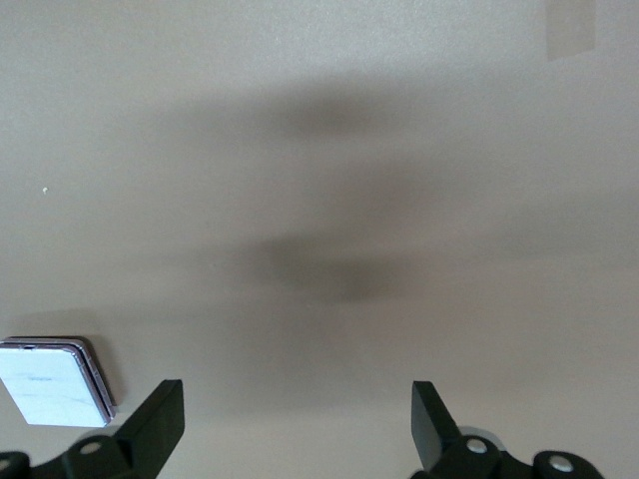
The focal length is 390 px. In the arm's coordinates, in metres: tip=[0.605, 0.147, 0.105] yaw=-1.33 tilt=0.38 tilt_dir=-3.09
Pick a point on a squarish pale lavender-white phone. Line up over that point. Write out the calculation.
Squarish pale lavender-white phone: at (51, 381)
Spot straight below the gripper: (319, 261)
Offset right in the image ≈ -0.217 m
Offset up in the image ≈ -0.102 m
Image right, in the arm's axes = (cos(yaw), sin(yaw)) = (cos(-1.33), sin(-1.33)) = (0.238, -0.971)
Image up, in the arm's axes = (-sin(yaw), cos(yaw)) = (0.971, 0.238)
Move = offset right · image right + offset up · image up = -0.217 · (0.238, -0.971) + (-0.102) · (0.971, 0.238) = (-0.151, 0.186) m
Goal = tip + move = (0.605, 0.147) + (-0.151, 0.186) = (0.454, 0.333) m
Distance to move = √((-0.151)² + 0.186²) = 0.240 m
Lined up to begin with (within 0.02 m)? 0.240 ≥ 0.02, so no
